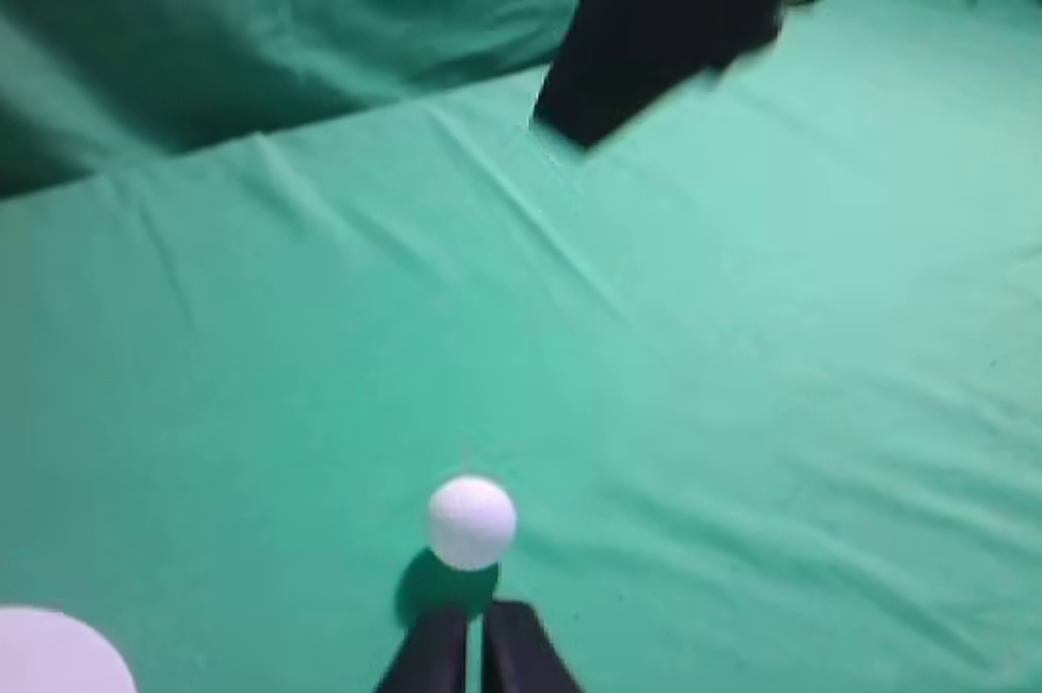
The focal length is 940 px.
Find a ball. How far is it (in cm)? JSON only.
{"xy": [472, 515], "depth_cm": 39.4}
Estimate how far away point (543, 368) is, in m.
0.51
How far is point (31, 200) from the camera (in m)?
0.65
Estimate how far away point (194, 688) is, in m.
0.39
